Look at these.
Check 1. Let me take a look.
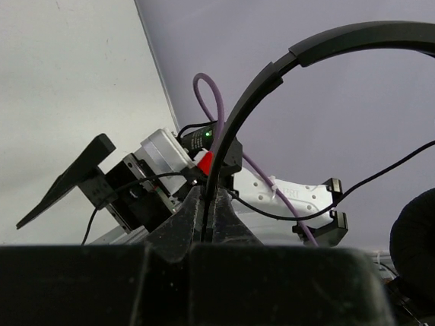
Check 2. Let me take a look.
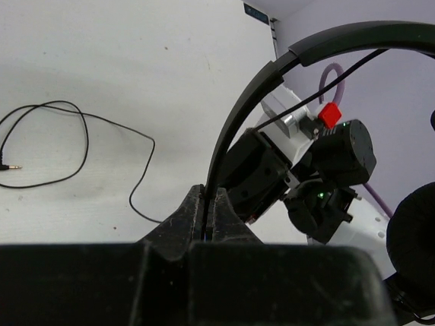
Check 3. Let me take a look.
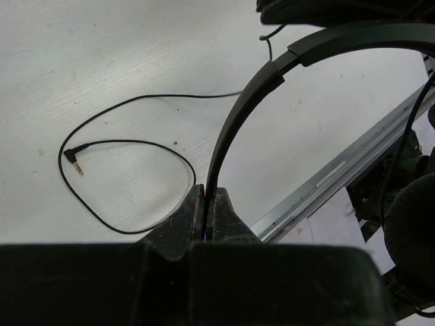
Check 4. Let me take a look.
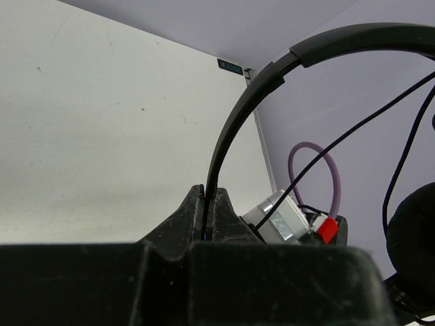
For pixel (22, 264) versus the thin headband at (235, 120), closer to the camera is pixel (22, 264).
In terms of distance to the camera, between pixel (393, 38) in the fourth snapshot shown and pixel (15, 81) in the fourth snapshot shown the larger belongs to pixel (15, 81) in the fourth snapshot shown.
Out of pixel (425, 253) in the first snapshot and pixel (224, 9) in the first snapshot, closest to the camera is pixel (425, 253) in the first snapshot.
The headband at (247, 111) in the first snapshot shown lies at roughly 10.9 cm from the camera.
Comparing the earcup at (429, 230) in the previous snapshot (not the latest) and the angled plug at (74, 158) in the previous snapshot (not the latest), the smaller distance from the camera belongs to the earcup.
